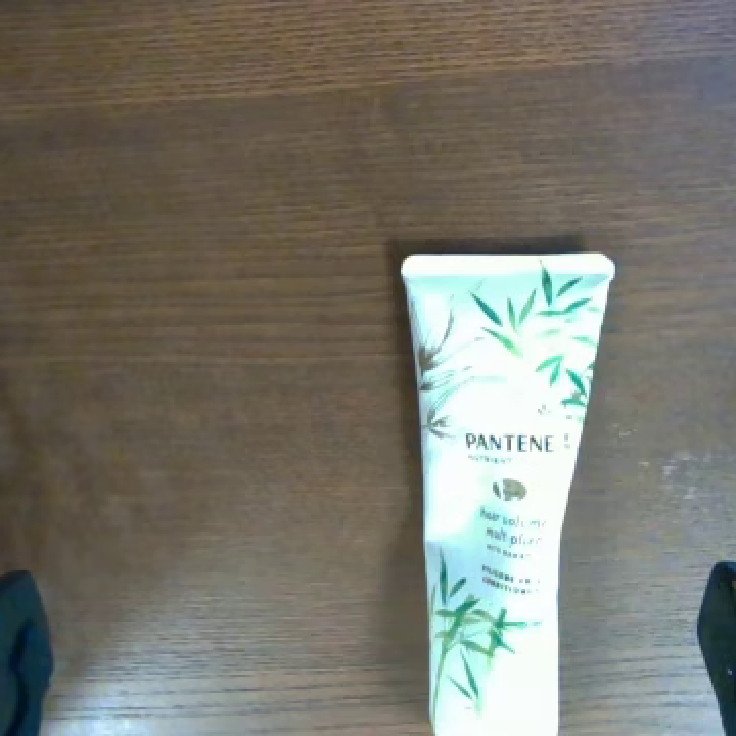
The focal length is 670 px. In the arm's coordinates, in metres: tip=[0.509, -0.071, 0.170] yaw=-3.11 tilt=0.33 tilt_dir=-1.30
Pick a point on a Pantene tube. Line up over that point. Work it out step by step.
Pantene tube: at (506, 309)
Spot straight below the gripper: (410, 393)
Offset right in the image ≈ 0.034 m
Offset up in the image ≈ 0.035 m
Image right, in the arm's axes = (cos(yaw), sin(yaw)) = (cos(-3.11), sin(-3.11)) = (-1.000, -0.032)
Image up, in the arm's axes = (-sin(yaw), cos(yaw)) = (0.032, -1.000)
Move = offset right · image right + offset up · image up = 0.034 · (-1.000, -0.032) + 0.035 · (0.032, -1.000) = (-0.033, -0.036) m
Target = tip + move = (0.509, -0.071) + (-0.033, -0.036) = (0.476, -0.107) m
Distance to move = √((-0.033)² + (-0.036)²) = 0.049 m
Lined up before moving (within 0.02 m)? 0.049 ≥ 0.02, so no
